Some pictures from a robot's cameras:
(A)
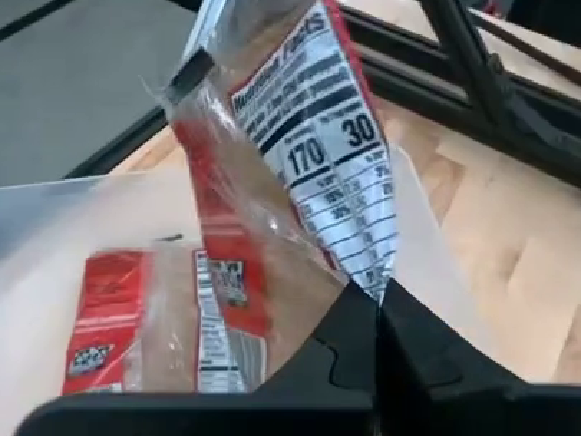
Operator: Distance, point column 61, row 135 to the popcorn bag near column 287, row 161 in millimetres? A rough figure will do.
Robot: About 1585 millimetres.
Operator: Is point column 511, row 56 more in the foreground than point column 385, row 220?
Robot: No.
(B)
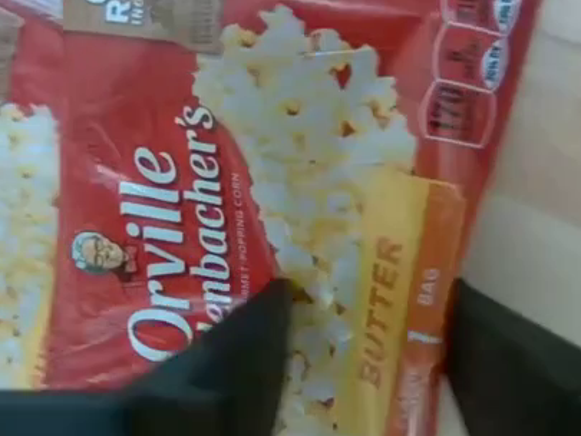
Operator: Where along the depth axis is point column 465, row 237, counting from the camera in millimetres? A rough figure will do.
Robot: About 84 millimetres.
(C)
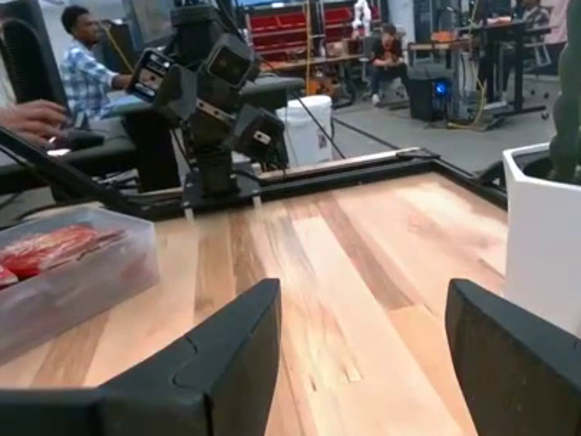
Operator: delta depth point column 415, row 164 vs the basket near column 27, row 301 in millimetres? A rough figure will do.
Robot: About 366 millimetres.
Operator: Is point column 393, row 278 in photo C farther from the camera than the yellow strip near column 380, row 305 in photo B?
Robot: Yes.
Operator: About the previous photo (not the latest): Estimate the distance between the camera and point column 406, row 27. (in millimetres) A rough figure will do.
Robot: About 85 millimetres.
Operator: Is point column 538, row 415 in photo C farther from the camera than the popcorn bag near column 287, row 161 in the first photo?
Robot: No.
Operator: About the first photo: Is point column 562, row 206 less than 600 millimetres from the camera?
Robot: Yes.
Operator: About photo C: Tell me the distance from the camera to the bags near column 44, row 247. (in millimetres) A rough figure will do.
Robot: About 531 millimetres.
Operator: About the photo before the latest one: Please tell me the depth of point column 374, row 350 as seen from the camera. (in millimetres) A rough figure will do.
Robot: About 91 millimetres.
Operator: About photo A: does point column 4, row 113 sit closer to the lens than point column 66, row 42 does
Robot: Yes.
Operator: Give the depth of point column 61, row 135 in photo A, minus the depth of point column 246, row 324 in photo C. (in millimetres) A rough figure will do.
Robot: 1418 millimetres.
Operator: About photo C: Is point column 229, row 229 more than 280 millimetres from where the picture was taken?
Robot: Yes.
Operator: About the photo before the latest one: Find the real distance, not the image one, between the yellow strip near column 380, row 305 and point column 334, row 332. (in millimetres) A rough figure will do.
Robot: About 12 millimetres.
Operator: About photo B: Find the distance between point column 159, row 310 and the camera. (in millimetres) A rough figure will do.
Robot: About 111 millimetres.
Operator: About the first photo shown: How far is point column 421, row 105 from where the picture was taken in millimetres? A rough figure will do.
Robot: About 376 millimetres.
